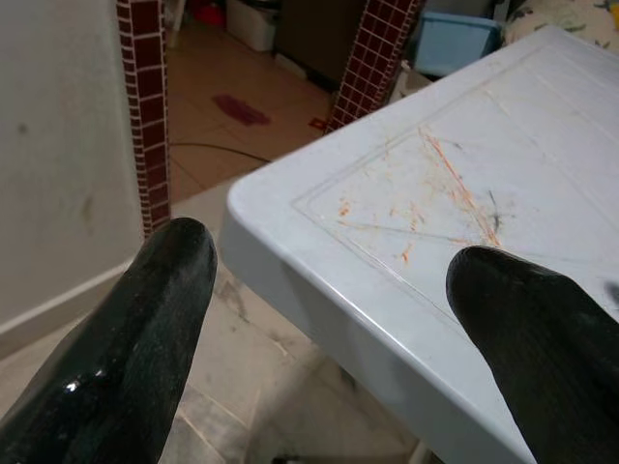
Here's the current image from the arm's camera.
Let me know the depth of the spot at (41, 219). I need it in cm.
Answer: about 67.2 centimetres
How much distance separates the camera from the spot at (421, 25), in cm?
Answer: about 118.2 centimetres
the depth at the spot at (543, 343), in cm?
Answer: about 6.8 centimetres
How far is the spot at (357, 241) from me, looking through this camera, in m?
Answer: about 0.203 metres
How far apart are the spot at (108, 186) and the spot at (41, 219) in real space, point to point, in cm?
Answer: about 12.3 centimetres
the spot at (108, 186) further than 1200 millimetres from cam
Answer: no
